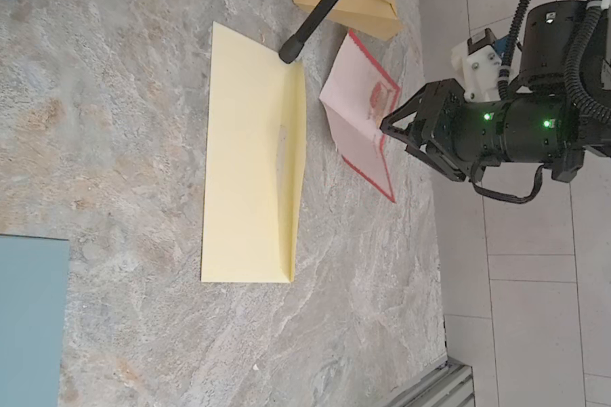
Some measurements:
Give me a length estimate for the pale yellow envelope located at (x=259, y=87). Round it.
Approximately 22 cm.
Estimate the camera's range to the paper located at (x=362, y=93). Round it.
Approximately 57 cm.
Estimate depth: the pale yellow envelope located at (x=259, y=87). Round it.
Approximately 44 cm.
